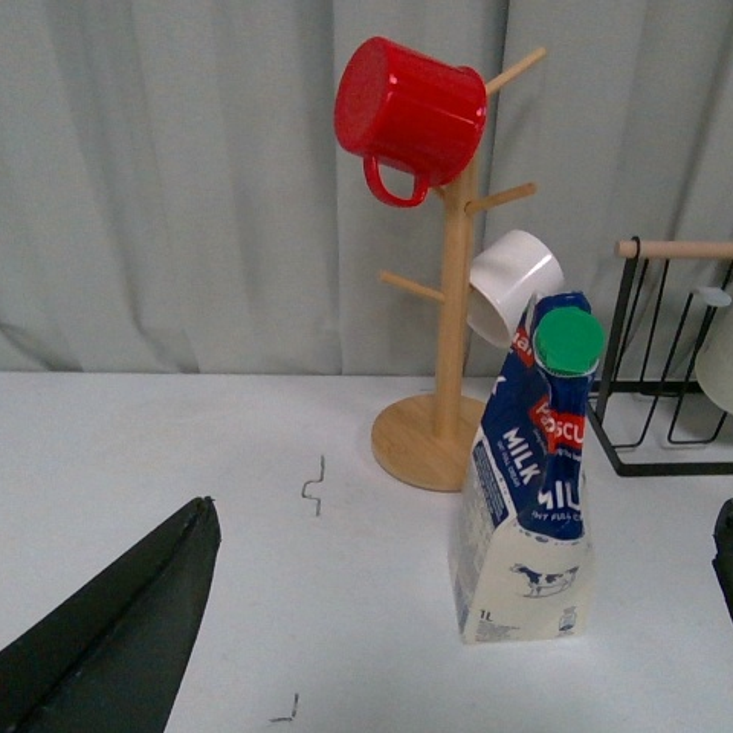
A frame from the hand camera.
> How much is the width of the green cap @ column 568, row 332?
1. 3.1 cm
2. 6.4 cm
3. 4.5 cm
1
